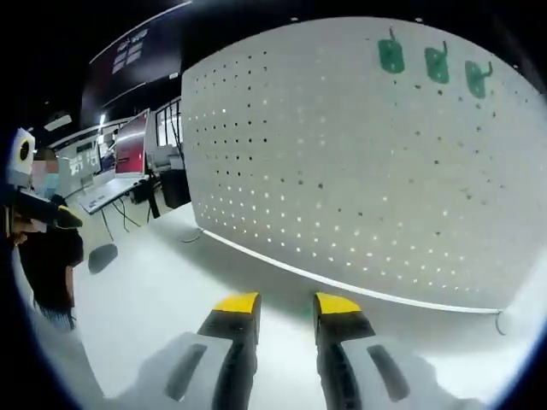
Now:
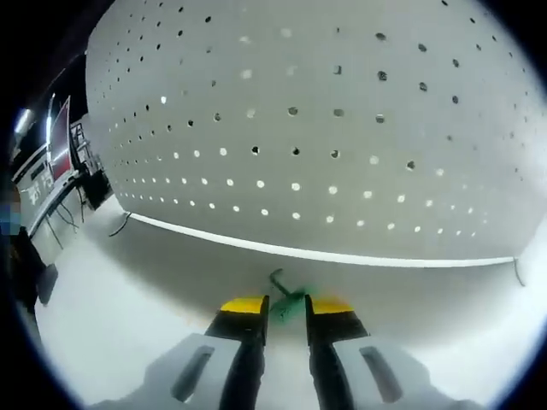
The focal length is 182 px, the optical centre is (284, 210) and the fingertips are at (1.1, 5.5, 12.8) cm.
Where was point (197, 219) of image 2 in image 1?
[257, 243]
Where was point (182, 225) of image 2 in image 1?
[245, 246]
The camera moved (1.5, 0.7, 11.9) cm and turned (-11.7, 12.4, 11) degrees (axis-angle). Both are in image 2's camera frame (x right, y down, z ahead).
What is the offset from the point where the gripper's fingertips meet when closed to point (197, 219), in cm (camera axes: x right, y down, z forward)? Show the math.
Match in image 1: (257, 243)
Lens distortion: too large to triangulate
Estimated depth ≈ 17.5 cm
Right of the camera ≈ -9.1 cm
Down from the camera ≈ 0.9 cm
Offset = (right, down, depth) - fingertips = (-9.1, 0.9, 17.5) - (1.1, 5.5, 12.8) = (-10.2, -4.6, 4.7) cm
Would the fingertips close on that exact spot? no
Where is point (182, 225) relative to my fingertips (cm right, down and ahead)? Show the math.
Match in image 1: (245, 246)
Lens distortion: too large to triangulate
Estimated depth ≈ 19.2 cm
Right of the camera ≈ -12.2 cm
Down from the camera ≈ 1.8 cm
Offset = (right, down, depth) - fingertips = (-12.2, 1.8, 19.2) - (1.1, 5.5, 12.8) = (-13.3, -3.7, 6.4) cm
Would the fingertips close on that exact spot? no
